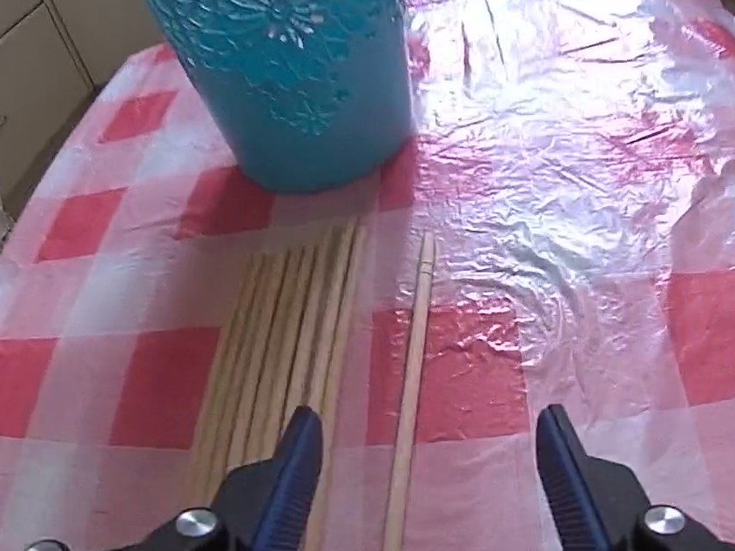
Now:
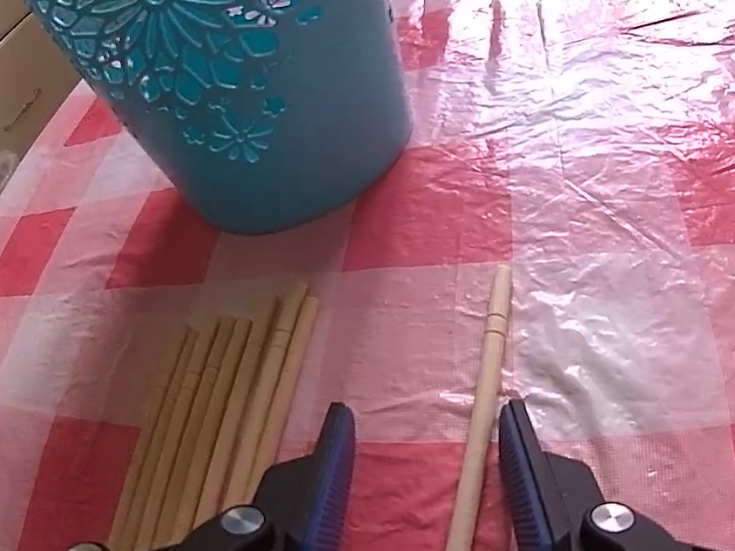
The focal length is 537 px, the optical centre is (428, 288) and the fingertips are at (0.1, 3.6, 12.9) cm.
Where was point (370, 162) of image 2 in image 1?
[389, 143]
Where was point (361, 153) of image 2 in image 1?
[386, 135]
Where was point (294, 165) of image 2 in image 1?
[342, 141]
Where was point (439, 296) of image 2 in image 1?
[450, 221]
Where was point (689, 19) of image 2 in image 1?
[610, 43]
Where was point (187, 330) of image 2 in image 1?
[263, 256]
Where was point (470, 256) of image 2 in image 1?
[468, 197]
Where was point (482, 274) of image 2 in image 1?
[478, 207]
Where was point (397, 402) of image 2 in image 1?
[432, 283]
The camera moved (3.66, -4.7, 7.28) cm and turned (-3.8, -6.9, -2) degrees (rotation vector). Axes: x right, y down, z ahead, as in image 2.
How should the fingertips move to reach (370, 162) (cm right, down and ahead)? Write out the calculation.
In image 1: (389, 143)
Lens distortion: small
With the camera's turn undone = (389, 143) rotated by (3.8, 6.9, 2) degrees = (459, 104)
Shift in x = 459 - 370 = 89 px
Pixels from centre = 459 - 428 = 31 px
Depth = (focal length * move right - pixels from centre * move ahead) / shift = (537 * 3.66 - 31 * 7.28) / 89 = (1965.42 - 225.68) / 89 = 1739.74 / 89 = 19.5 cm
Right of the camera = (x - centre x) * depth / focal length = (370 - 428) * 19.5 / 537 = -2.1 cm
Down from the camera = (y - centre y) * depth / focal length = (162 - 288) * 19.5 / 537 = -4.6 cm
From the fingertips = (right, down, depth) - fingertips = (-2.1, -4.6, 19.5) - (0.1, 3.6, 12.9) = (-2.2, -8.2, 6.6) cm
Is that point where the fingertips would close? no
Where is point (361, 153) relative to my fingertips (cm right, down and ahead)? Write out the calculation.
In image 1: (386, 135)
Lens distortion: small
With the camera's turn undone = (386, 135) rotated by (3.8, 6.9, 2) degrees = (457, 96)
Shift in x = 457 - 361 = 96 px
Pixels from centre = 457 - 428 = 29 px
Depth = (focal length * move right - pixels from centre * move ahead) / shift = (537 * 3.66 - 29 * 7.28) / 96 = (1965.42 - 211.12) / 96 = 1754.3 / 96 = 18.3 cm
Right of the camera = (x - centre x) * depth / focal length = (361 - 428) * 18.3 / 537 = -2.3 cm
Down from the camera = (y - centre y) * depth / focal length = (153 - 288) * 18.3 / 537 = -4.6 cm
From the fingertips = (right, down, depth) - fingertips = (-2.3, -4.6, 18.3) - (0.1, 3.6, 12.9) = (-2.4, -8.2, 5.4) cm
Is that point where the fingertips would close? no
